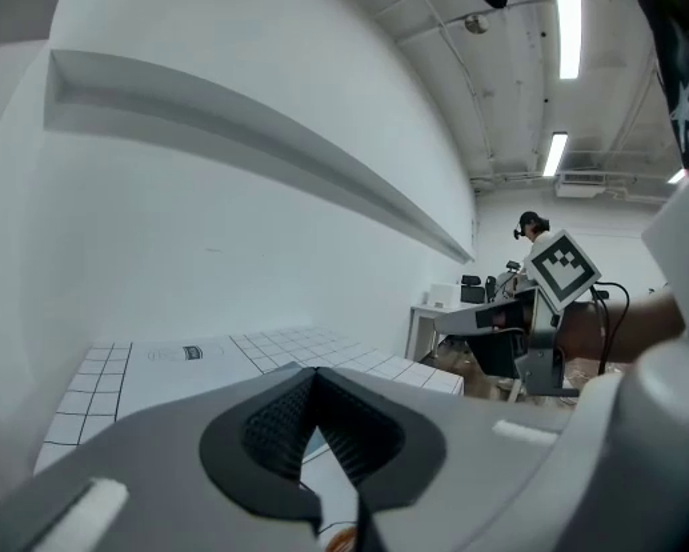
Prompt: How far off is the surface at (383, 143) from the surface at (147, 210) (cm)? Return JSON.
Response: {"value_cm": 104.8}

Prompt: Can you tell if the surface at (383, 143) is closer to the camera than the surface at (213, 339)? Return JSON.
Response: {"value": false}

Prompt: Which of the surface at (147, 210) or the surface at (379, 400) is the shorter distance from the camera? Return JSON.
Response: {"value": "surface at (379, 400)"}

